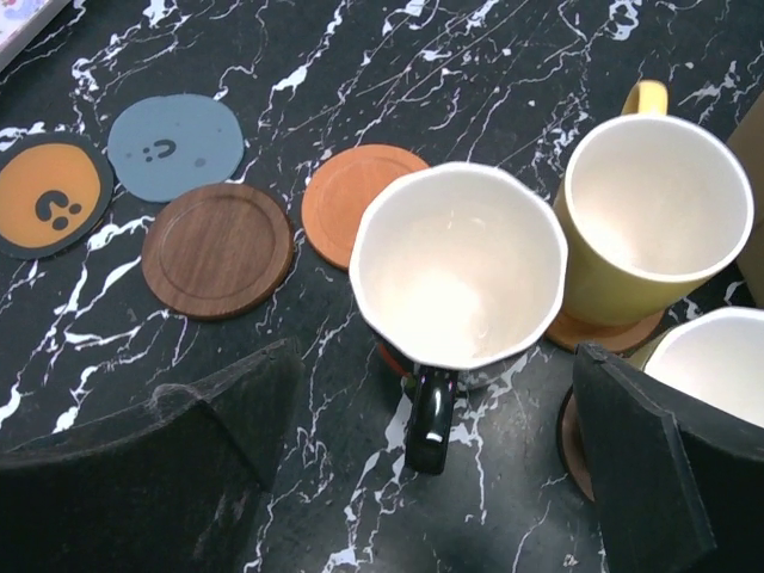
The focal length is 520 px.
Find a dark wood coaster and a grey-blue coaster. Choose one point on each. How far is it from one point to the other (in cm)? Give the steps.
Dark wood coaster: pixel (216, 250), depth ≈ 31.2 cm
Grey-blue coaster: pixel (173, 146), depth ≈ 34.1 cm
Difference in the image plane ≈ 8.3 cm
Depth difference = 34.1 − 31.2 = 2.9 cm
Straight-line distance = √(difference in the image plane² + depth difference²) = √(8.3² + 2.9²) = 8.8 cm
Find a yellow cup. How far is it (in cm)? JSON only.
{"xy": [652, 215], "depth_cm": 25.9}
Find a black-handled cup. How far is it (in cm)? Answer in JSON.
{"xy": [457, 264], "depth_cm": 22.3}
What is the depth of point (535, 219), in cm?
20.7
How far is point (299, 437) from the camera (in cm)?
28.4
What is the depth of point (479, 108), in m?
0.362
